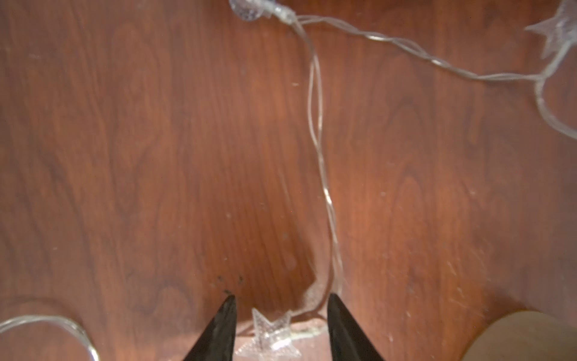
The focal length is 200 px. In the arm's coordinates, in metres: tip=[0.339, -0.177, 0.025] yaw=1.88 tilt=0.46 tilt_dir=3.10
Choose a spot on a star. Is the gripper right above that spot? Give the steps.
Star: at (269, 346)
Spot straight below the gripper: (280, 287)
Error right in the image ≈ -0.005 m
Error up in the image ≈ -0.030 m
Image right, in the arm's axes = (cos(yaw), sin(yaw)) = (cos(1.88), sin(1.88)) = (-0.304, 0.953)
Image up, in the arm's axes = (-sin(yaw), cos(yaw)) = (-0.953, -0.304)
Move = error right * image right + error up * image up = -0.005 * (-0.304, 0.953) + (-0.030) * (-0.953, -0.304) = (0.030, 0.004) m
Target = tip + move = (0.339, -0.177) + (0.030, 0.004) = (0.369, -0.173) m
Length of the move = sqrt(0.030^2 + 0.004^2) = 0.030 m
Lined up (within 0.02 m)? 0.030 >= 0.02, so no
